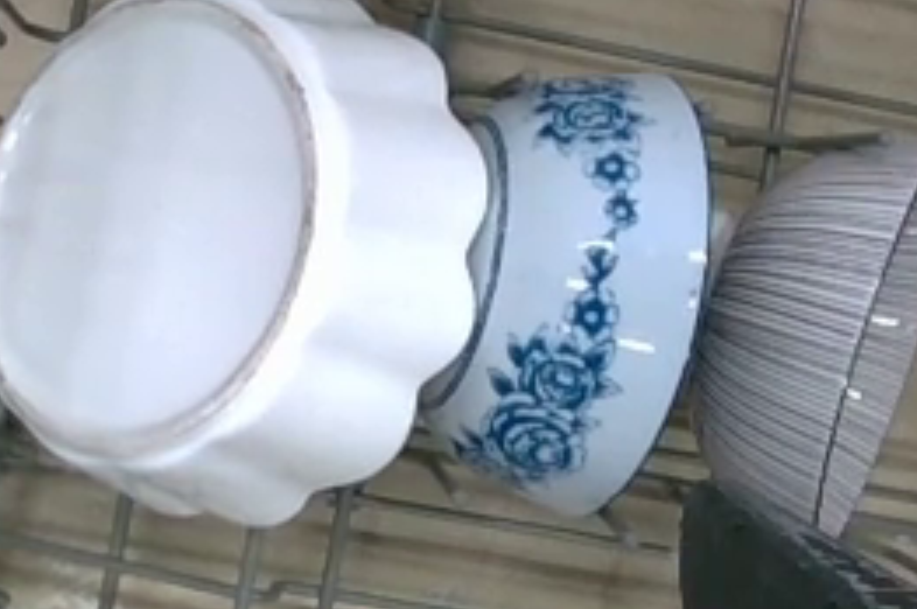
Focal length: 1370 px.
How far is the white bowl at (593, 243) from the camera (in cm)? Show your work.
Real span ≈ 10.3 cm
Edges: (534, 497), (613, 77)
Span in the image = √((613 - 534)² + (497 - 77)²) = 427 px
Depth = focal length · real span / span in the image = 1370 · 10.3 / 427 = 33.0 cm
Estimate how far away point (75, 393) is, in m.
0.319
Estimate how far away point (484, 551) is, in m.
0.432
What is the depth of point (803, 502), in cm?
32.2
